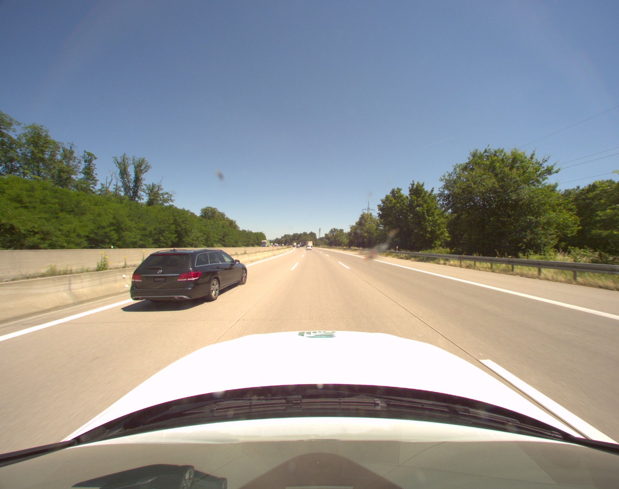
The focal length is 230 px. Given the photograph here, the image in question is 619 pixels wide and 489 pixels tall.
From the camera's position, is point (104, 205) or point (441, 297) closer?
point (441, 297)

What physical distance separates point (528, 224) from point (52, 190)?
185ft

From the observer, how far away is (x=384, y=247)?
43330 mm

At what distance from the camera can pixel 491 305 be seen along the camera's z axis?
18.3 feet

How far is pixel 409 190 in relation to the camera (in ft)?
111

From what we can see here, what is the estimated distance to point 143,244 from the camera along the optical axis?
39.6 m

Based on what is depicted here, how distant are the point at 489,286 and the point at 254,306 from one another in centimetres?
780

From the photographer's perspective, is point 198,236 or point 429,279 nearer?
point 429,279

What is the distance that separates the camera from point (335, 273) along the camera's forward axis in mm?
12539

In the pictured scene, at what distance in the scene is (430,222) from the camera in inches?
1294

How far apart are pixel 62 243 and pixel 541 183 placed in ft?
162

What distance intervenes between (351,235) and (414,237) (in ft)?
146

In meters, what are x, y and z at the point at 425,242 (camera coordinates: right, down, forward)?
(15.52, -0.08, 32.22)

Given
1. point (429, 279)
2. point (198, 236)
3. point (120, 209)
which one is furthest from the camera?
point (198, 236)

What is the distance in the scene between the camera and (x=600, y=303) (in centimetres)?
556

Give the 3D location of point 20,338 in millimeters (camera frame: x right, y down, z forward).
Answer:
(-5165, 1660, 4081)

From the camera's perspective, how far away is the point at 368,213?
64.3m

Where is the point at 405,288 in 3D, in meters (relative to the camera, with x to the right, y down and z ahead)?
(3.13, 1.52, 7.92)

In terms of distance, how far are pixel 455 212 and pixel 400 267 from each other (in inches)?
422

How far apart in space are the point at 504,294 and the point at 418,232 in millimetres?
26761

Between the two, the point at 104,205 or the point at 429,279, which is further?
the point at 104,205

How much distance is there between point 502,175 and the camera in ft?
57.7

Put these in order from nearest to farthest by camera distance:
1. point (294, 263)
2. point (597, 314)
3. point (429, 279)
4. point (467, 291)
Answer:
point (597, 314), point (467, 291), point (429, 279), point (294, 263)
